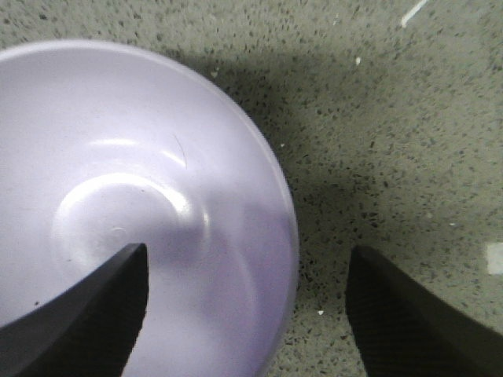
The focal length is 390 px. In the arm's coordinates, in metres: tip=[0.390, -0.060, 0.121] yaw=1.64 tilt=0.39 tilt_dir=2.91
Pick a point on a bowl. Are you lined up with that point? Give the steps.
Bowl: at (124, 149)
Where the gripper would land: (239, 256)
Gap right in the picture ≈ -0.046 m
Gap up in the picture ≈ 0.040 m
Picture right, in the arm's axes = (cos(yaw), sin(yaw)) = (cos(1.64), sin(1.64)) = (-0.069, 0.998)
Picture up, in the arm's axes = (-sin(yaw), cos(yaw)) = (-0.998, -0.069)
Move = gap right × picture right + gap up × picture up = -0.046 × (-0.069, 0.998) + 0.040 × (-0.998, -0.069) = (-0.037, -0.049) m
Target = tip + move = (0.390, -0.060) + (-0.037, -0.049) = (0.353, -0.109) m
Length of the move = √((-0.037)² + (-0.049)²) = 0.061 m
Lined up (within 0.02 m)? 0.061 ≥ 0.02, so no
